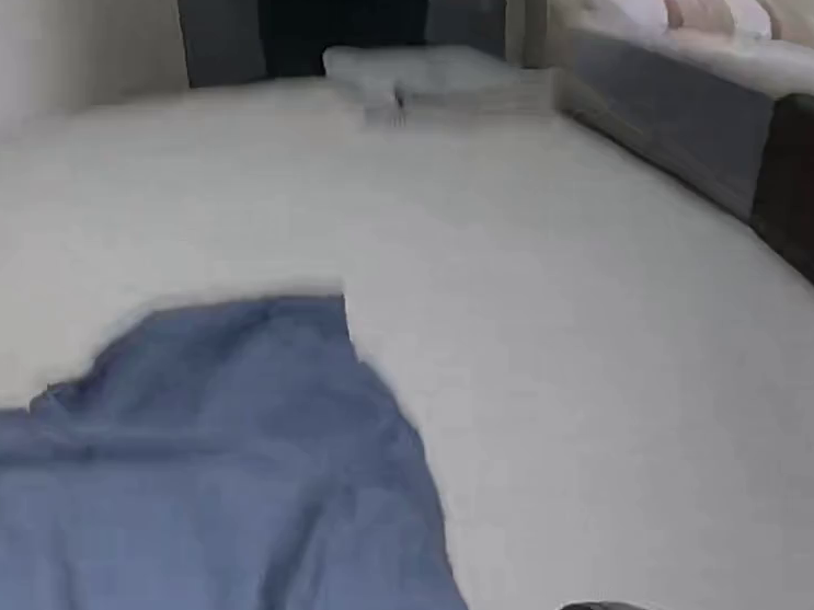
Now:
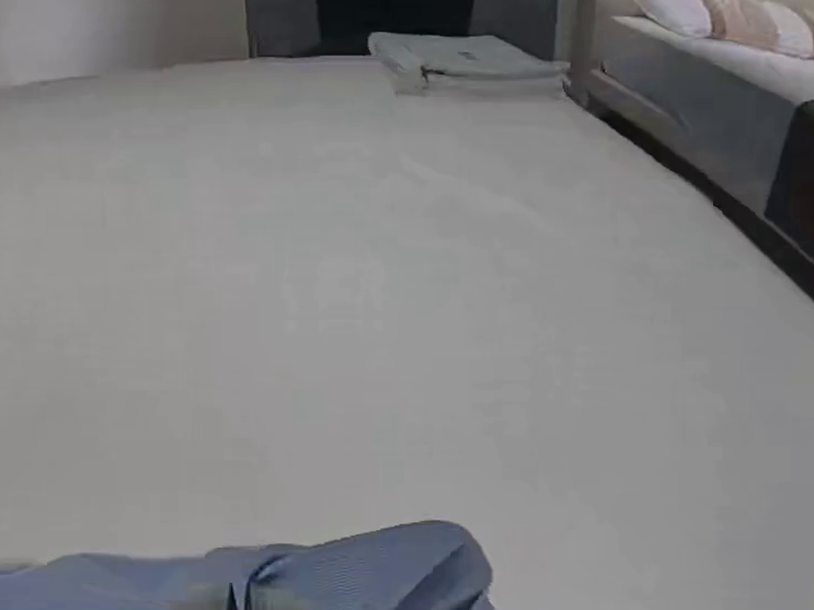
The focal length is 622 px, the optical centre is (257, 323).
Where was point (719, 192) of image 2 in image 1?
[697, 191]
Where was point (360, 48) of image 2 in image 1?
[314, 68]
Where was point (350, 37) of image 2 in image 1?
[300, 57]
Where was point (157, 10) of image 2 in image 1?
[90, 44]
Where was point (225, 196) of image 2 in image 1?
[182, 287]
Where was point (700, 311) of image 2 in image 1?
[796, 398]
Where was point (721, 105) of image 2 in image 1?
[692, 99]
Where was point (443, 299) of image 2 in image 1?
[499, 434]
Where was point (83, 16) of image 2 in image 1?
[14, 56]
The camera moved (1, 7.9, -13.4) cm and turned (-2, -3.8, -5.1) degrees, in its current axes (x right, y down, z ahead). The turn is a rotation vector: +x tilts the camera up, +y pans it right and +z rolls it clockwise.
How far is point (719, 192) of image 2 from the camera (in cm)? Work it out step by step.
In image 1: (697, 191)
Lens distortion: too large to triangulate
Estimated depth: about 159.4 cm
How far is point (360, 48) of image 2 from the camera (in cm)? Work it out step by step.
In image 1: (314, 68)
Lens distortion: too large to triangulate
Estimated depth: about 171.0 cm
